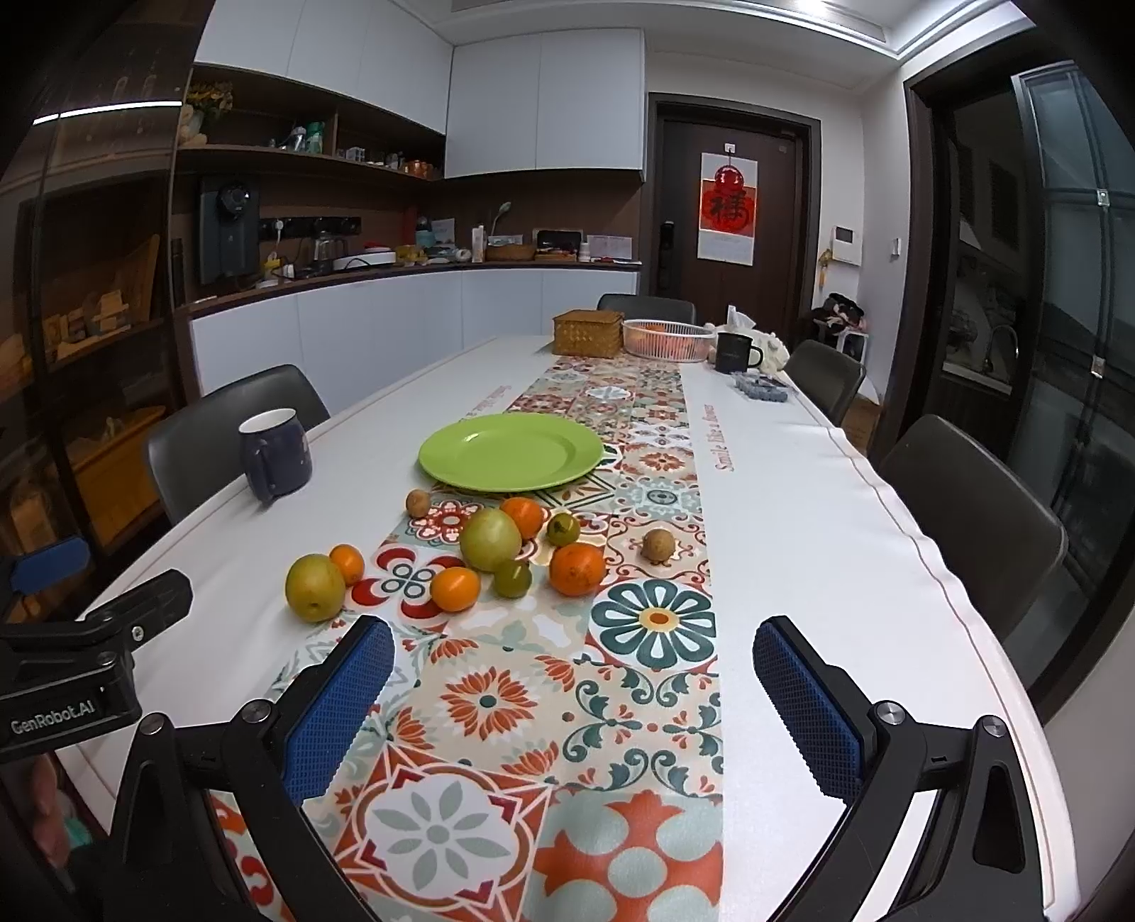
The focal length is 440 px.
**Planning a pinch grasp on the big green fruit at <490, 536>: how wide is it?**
4.7 centimeters.

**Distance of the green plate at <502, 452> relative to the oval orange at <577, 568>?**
26.8 centimeters.

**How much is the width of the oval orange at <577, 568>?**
4.2 centimeters.

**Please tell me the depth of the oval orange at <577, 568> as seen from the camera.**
31.0 centimeters.

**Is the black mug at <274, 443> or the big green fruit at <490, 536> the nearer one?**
The big green fruit.

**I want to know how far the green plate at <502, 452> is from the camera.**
54.0 centimeters.

